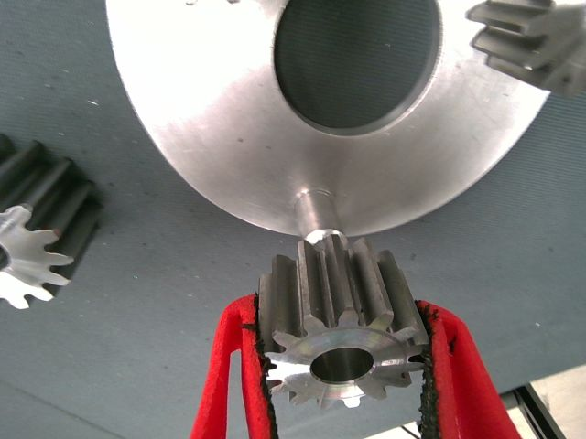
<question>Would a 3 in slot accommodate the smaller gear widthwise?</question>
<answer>yes</answer>
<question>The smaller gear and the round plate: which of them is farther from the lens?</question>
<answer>the round plate</answer>
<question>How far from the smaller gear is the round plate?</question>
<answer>approximately 3.0 in</answer>
